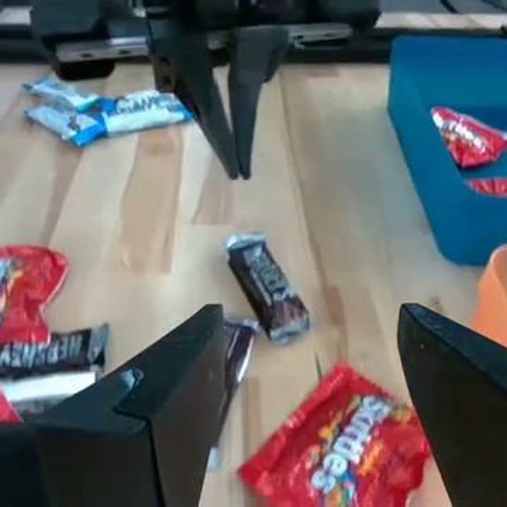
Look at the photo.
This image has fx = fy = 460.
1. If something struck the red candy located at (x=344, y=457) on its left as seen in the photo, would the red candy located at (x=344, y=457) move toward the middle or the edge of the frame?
the edge
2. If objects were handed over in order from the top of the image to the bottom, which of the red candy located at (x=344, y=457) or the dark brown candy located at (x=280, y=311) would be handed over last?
the red candy
